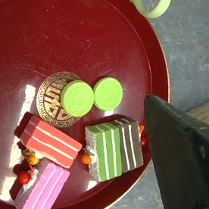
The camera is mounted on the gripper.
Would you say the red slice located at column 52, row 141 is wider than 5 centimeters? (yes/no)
No
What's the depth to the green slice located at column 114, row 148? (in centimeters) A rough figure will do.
Looks like 37 centimeters.
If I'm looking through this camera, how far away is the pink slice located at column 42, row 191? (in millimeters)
It's 337 millimeters away.
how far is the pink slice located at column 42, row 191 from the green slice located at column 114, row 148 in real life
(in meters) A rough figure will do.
The distance is about 0.10 meters.
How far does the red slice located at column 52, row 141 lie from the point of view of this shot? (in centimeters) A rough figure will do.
Approximately 34 centimeters.
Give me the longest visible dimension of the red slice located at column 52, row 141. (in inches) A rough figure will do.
Somewhere around 3 inches.
